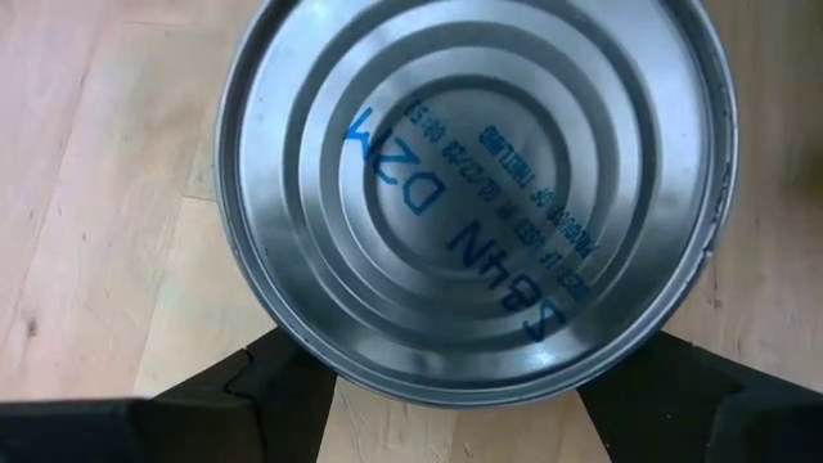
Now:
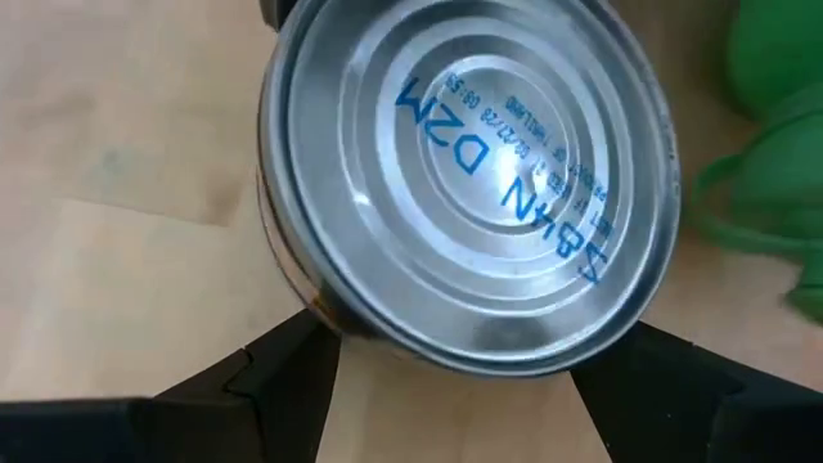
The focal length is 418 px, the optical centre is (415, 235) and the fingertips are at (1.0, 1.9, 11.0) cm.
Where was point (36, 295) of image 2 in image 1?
[164, 285]
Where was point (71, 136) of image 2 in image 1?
[184, 142]
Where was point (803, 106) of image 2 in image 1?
out of view
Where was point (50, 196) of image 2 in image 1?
[171, 196]
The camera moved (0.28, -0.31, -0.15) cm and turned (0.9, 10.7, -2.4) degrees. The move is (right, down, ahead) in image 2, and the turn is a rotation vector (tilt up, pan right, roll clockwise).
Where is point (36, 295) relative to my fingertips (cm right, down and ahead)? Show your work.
In image 1: (164, 285)
Lens distortion: small
Corrected for the turn = (164, 285) rotated by (-0.9, -10.7, 2.4) degrees = (40, 286)
Disparity in y = 286 − 295 = -9 px, too small to triangulate
Depth ≈ 11.5 cm
Right of the camera ≈ -10.6 cm
Down from the camera ≈ 1.7 cm
From the fingertips = (right, down, depth) − fingertips = (-10.6, 1.7, 11.5) − (1.0, 1.9, 11.0) = (-11.6, -0.2, 0.5) cm
Is that point where the fingertips would close? no
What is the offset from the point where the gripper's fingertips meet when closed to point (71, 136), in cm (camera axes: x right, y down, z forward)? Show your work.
In image 1: (184, 142)
Lens distortion: small
Corrected for the turn = (184, 142) rotated by (-0.9, -10.7, 2.4) degrees = (75, 124)
Disparity in y = 124 − 136 = -12 px
Pixels from centre = 124 − 235 = -111 px
Depth = (focal length × move down − pixels from centre × move ahead) / disparity = (418 × (-0.31) − (-111) × (-0.15)) / (-12) = (-129.58 − 16.65) / (-12) = -146.23 / (-12) = 12.2 cm
Right of the camera ≈ -10.2 cm
Down from the camera ≈ -2.9 cm
From the fingertips = (right, down, depth) − fingertips = (-10.2, -2.9, 12.2) − (1.0, 1.9, 11.0) = (-11.2, -4.8, 1.2) cm
Is that point where the fingertips would close? no
